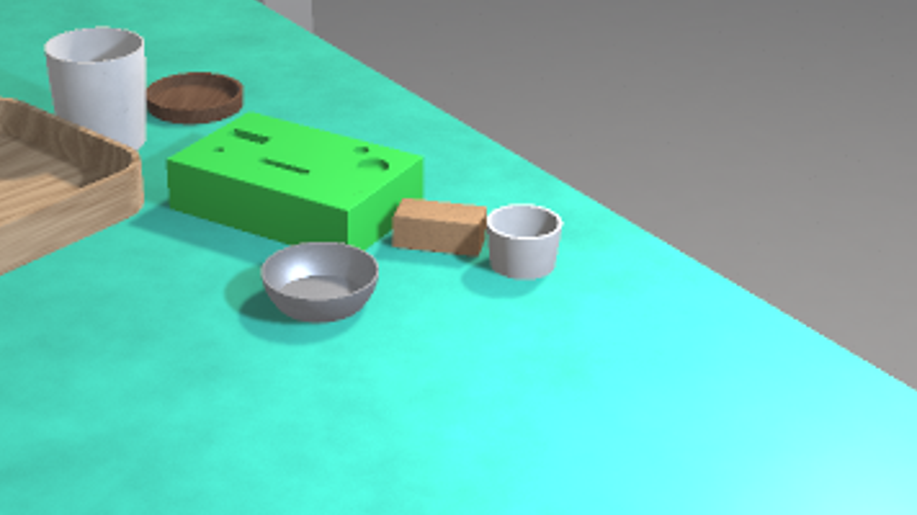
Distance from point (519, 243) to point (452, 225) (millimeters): 57 mm
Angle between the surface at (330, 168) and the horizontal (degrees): 0 deg
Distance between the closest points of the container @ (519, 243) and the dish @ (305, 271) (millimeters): 81 mm
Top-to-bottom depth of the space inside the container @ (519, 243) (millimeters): 25 mm
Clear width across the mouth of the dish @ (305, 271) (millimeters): 73 mm
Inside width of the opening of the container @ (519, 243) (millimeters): 45 mm
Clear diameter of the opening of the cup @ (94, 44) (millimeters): 72 mm
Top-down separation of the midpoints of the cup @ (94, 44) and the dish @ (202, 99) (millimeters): 98 mm
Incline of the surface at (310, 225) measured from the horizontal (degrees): 90 deg
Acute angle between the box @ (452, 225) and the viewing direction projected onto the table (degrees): 80 deg
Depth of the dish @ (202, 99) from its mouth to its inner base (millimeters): 10 mm
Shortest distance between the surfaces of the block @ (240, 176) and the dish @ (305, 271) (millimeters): 14 mm
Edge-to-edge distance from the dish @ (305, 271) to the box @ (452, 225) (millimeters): 47 mm
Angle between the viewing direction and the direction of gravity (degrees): 61 deg
